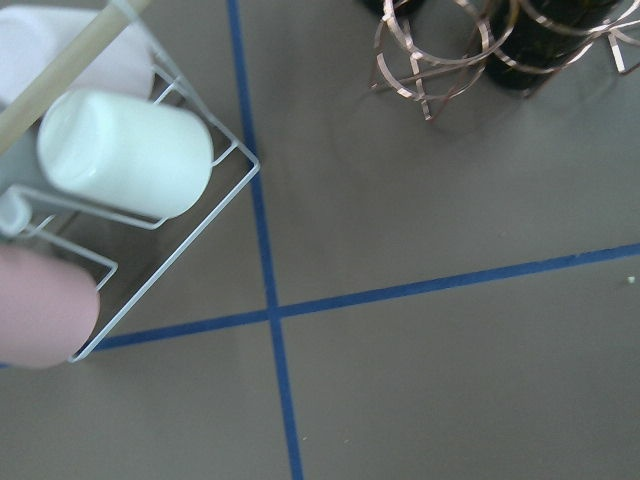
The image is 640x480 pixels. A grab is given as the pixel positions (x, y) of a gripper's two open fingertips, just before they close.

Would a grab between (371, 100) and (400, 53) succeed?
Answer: Yes

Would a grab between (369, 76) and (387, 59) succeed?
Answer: Yes

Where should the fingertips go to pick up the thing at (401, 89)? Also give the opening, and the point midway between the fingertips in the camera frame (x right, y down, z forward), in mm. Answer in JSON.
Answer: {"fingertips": [[374, 91], [400, 68]], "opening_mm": 32, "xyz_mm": [59, -145, 412]}

